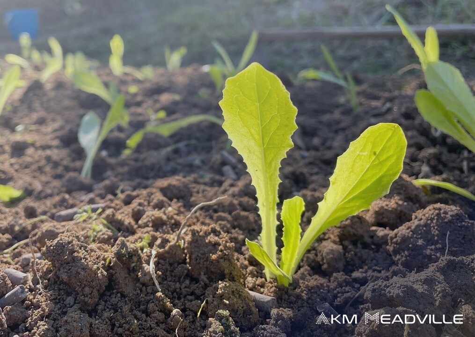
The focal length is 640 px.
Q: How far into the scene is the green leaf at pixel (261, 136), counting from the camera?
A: I'd say 255mm.
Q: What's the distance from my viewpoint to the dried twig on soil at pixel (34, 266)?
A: Roughly 267mm.
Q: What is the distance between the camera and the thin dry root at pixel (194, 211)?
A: It's roughly 297mm from the lens.
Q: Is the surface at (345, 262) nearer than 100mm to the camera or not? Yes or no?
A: no
